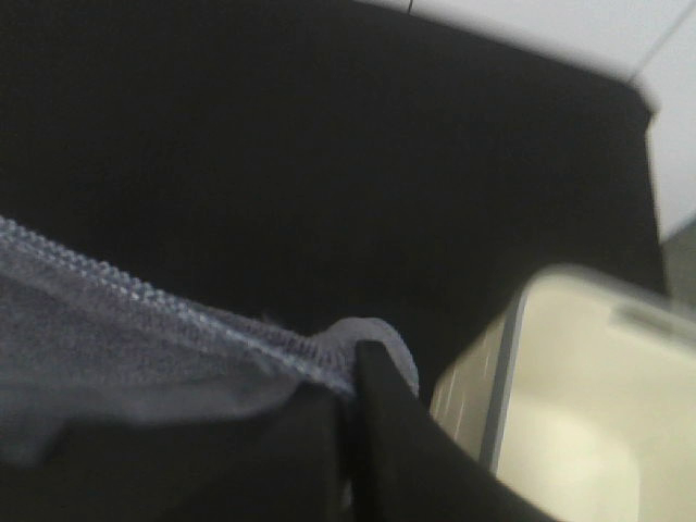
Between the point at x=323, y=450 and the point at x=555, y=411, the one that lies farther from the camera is the point at x=555, y=411.
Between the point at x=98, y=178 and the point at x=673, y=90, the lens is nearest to the point at x=98, y=178.
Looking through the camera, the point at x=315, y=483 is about 68 millimetres away.
